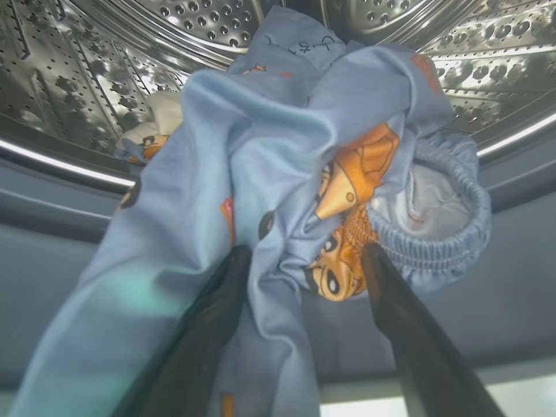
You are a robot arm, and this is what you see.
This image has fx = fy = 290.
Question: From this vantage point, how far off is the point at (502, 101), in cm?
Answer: 21.8 cm.

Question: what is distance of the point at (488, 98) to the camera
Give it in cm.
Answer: 22.9 cm.

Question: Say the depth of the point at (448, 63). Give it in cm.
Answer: 26.9 cm.

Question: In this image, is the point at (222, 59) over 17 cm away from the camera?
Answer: Yes.

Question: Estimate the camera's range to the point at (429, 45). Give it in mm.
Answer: 290 mm.

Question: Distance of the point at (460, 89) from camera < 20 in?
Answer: Yes.

